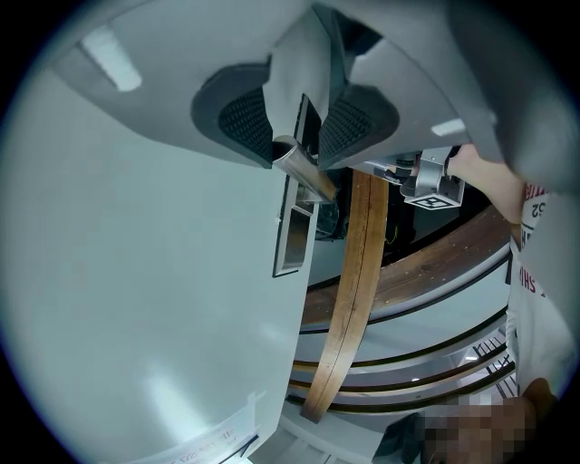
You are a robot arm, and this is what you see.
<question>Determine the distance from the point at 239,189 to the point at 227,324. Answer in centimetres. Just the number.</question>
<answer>16.5</answer>
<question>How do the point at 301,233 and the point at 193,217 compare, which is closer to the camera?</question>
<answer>point at 193,217</answer>
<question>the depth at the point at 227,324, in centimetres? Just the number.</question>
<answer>14.4</answer>
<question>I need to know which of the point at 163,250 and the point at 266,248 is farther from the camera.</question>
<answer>point at 266,248</answer>
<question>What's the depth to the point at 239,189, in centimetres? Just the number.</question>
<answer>14.1</answer>
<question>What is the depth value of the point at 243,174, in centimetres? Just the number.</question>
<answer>14.1</answer>
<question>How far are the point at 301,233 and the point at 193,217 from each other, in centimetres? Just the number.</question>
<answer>16.4</answer>
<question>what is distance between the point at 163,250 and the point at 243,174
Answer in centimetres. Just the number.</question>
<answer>10.9</answer>
